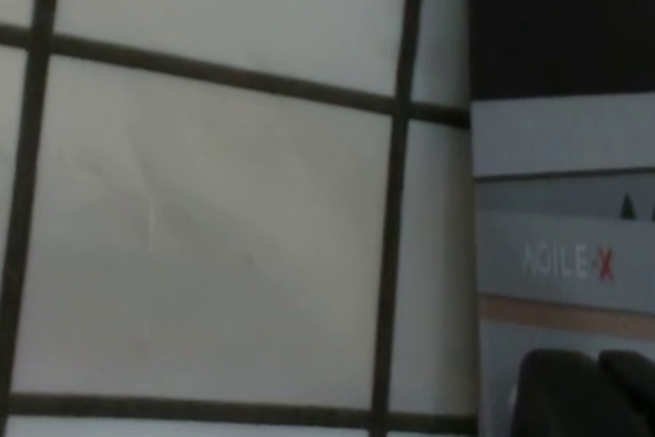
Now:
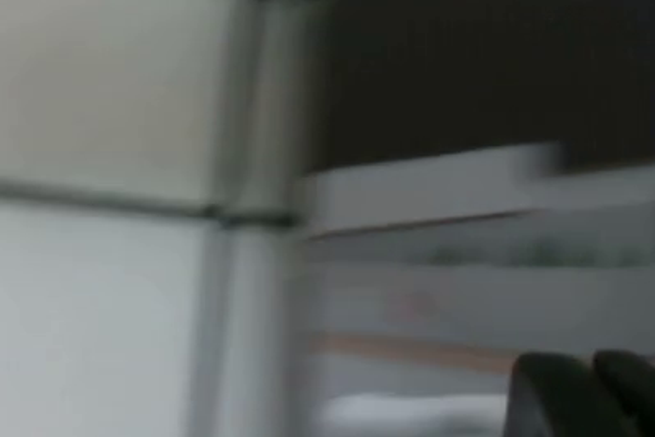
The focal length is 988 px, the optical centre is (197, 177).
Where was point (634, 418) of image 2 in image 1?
on the gripper
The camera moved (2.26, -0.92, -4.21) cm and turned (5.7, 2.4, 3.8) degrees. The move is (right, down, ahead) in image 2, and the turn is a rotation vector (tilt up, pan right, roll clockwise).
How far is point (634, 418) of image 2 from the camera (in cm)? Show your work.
In image 1: it moves with the camera, so can't triangulate
Depth ≈ 9.4 cm
